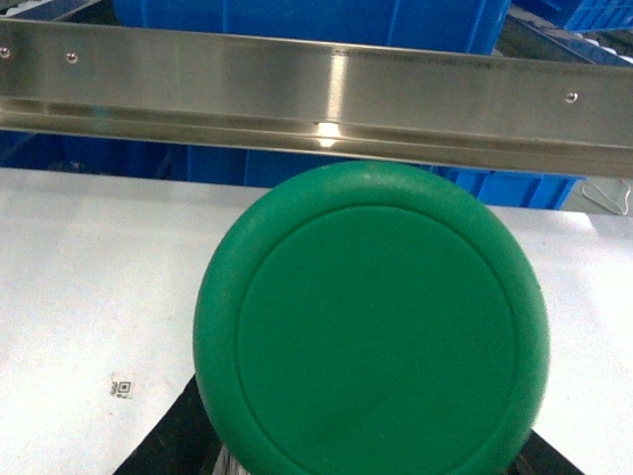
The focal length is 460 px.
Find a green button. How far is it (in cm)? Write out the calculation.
Pixel: (367, 321)
Opposite edges: (194, 317), (547, 317)
Apparent size = 547 - 194 = 353 px
Real size: about 5.1 cm
Distance from the camera = focal length * real size / apparent size = 460 * 5.1 / 353 = 6.6 cm
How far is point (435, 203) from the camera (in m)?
0.06
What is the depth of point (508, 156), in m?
0.41
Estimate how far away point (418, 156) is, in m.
0.40
